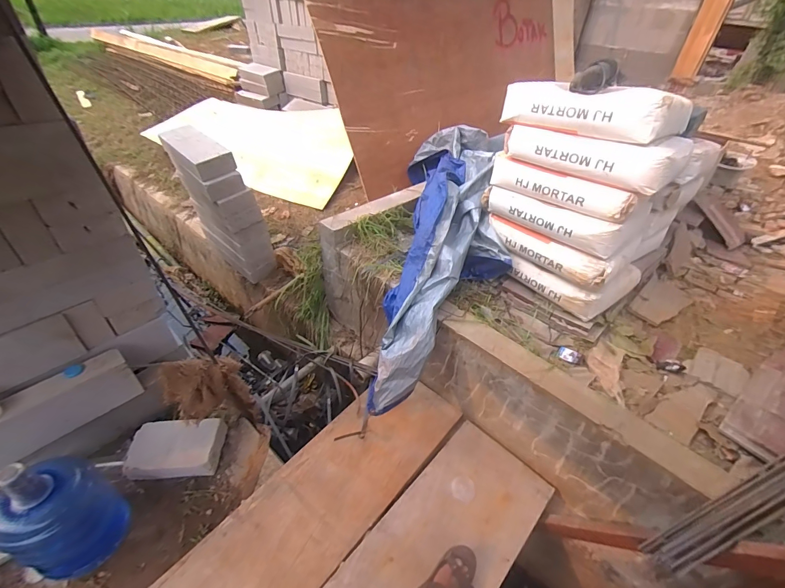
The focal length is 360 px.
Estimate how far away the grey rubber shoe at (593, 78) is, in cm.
118.6
